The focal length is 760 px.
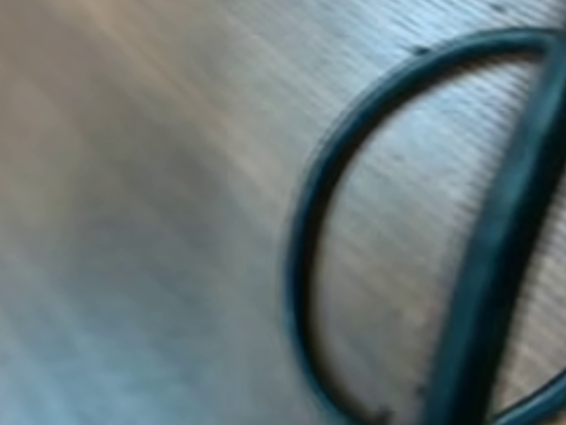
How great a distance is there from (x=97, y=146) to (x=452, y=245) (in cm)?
12.2

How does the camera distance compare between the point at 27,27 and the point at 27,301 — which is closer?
the point at 27,301

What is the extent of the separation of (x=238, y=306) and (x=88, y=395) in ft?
0.191

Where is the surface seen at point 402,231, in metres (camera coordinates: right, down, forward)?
(0.028, 0.005, 0.188)

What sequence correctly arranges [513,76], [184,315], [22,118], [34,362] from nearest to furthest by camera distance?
[513,76] → [184,315] → [34,362] → [22,118]

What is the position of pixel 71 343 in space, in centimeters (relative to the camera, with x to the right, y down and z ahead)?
(-6.6, 4.1, 23.2)

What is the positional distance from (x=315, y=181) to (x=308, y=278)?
25mm

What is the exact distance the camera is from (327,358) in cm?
18.9

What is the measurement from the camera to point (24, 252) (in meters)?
0.252

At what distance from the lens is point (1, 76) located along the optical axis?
0.280 meters

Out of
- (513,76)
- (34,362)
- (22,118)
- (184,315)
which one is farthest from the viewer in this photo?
(22,118)

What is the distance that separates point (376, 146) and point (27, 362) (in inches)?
5.20

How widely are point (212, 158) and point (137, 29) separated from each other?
5.9 cm

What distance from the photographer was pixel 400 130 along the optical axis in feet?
0.636

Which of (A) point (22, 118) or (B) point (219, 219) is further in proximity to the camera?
(A) point (22, 118)

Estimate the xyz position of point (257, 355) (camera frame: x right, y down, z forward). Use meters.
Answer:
(-0.007, 0.038, 0.199)

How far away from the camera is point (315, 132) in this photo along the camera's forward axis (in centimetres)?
20.6

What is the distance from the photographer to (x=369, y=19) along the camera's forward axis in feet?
0.676

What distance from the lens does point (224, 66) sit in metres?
0.227

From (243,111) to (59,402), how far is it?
4.13 inches

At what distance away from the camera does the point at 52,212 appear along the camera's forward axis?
0.249m

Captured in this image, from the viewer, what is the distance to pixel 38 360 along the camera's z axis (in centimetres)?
23.7

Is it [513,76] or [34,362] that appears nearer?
[513,76]
